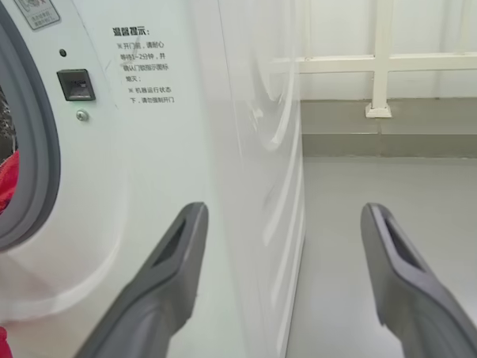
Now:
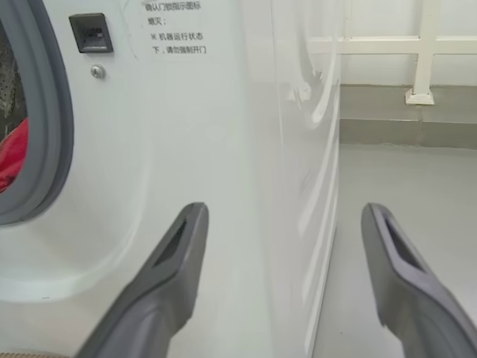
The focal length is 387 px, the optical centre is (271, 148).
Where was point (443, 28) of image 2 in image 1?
[397, 47]
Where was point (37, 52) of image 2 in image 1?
[27, 100]
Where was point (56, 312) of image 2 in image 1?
[43, 330]
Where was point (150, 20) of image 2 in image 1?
[128, 78]
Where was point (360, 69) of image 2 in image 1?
[321, 85]
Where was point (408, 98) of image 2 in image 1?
[368, 112]
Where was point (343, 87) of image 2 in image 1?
[305, 104]
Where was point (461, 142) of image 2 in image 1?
[418, 152]
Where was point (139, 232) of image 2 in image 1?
[121, 251]
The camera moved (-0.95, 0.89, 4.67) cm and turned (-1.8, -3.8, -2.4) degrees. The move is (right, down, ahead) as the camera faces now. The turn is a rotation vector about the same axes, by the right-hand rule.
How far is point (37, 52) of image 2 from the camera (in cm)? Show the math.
Match in image 1: (27, 100)
Lens distortion: small
Corrected for the turn = (27, 100) rotated by (1.8, 3.8, 2.4) degrees = (63, 80)
Disparity in y = 80 − 52 = 28 px
Pixels from centre = 80 − 148 = -68 px
Depth = (focal length × move down − pixels from centre × move ahead) / disparity = (387 × 0.89 − (-68) × 4.67) / 28 = (344.43 − (-317.56)) / 28 = 661.99 / 28 = 23.6 cm
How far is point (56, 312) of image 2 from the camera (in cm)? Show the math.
Match in image 1: (43, 330)
Lens distortion: small
Corrected for the turn = (43, 330) rotated by (1.8, 3.8, 2.4) degrees = (72, 301)
Disparity in x = 72 − 56 = 16 px
Pixels from centre = 72 − 271 = -199 px
Depth = (focal length × move right − pixels from centre × move ahead) / disparity = (387 × (-0.95) − (-199) × 4.67) / 16 = (-367.65 − (-929.33)) / 16 = 561.68 / 16 = 35.1 cm
